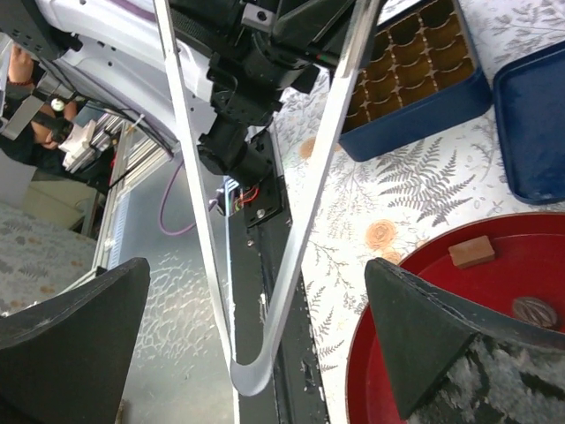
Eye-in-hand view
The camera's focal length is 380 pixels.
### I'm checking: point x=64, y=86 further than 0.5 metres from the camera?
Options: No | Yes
Yes

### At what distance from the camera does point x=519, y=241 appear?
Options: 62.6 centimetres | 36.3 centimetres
36.3 centimetres

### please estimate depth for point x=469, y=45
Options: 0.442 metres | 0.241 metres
0.442 metres

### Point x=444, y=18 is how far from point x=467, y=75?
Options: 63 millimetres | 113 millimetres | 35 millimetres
113 millimetres

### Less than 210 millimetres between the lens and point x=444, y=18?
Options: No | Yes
No

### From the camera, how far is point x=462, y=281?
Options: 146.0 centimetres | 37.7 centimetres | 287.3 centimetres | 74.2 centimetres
37.7 centimetres

